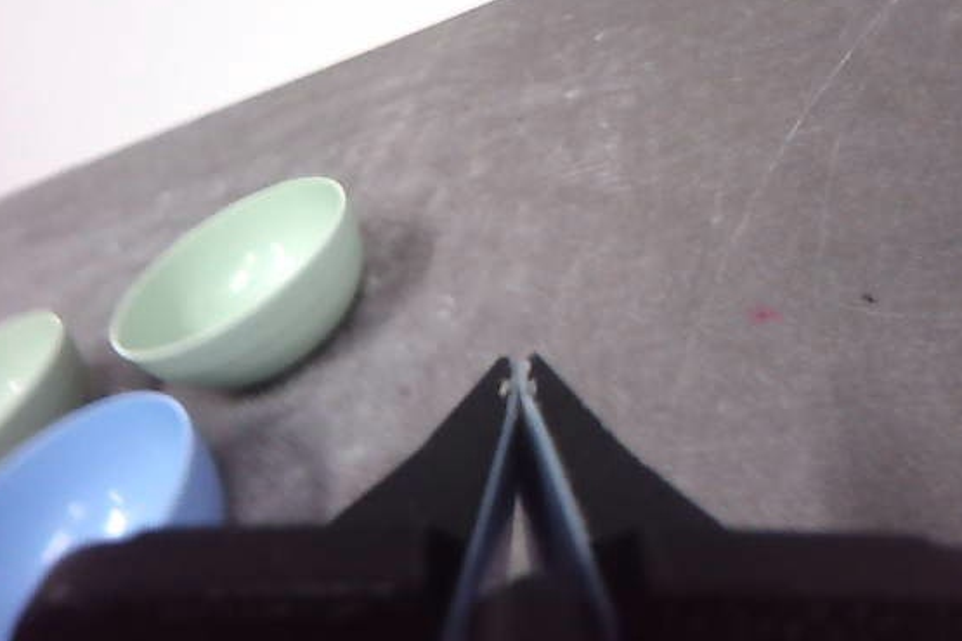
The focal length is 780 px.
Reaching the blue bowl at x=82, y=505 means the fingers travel 19.0 centimeters left, 16.4 centimeters down and 16.0 centimeters forward.
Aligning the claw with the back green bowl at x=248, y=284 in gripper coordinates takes 16.0 centimeters left and 12.8 centimeters down.
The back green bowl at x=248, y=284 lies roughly 36.8 centimeters from the fingertips.
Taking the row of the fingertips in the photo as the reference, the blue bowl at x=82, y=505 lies below it.
